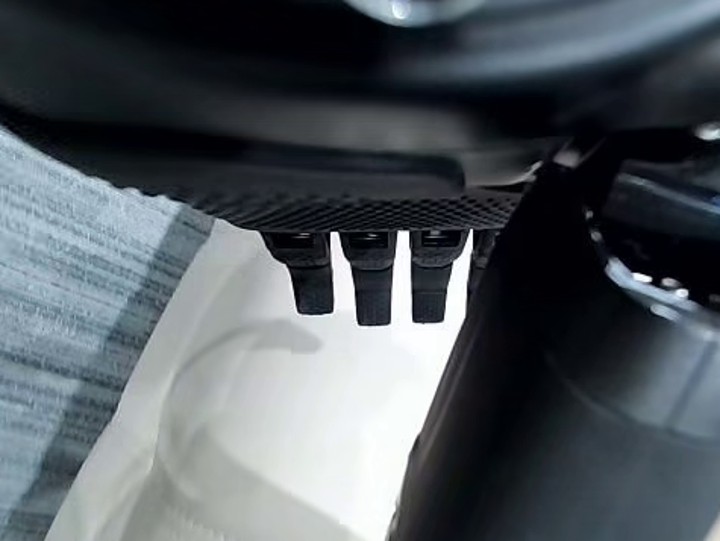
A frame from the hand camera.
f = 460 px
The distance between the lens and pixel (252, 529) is 281mm.
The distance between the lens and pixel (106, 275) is 649mm.
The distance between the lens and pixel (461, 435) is 71mm.
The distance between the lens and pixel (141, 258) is 667mm.
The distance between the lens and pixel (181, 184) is 72mm.
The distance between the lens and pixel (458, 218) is 94mm.
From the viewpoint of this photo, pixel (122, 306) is 661mm away.
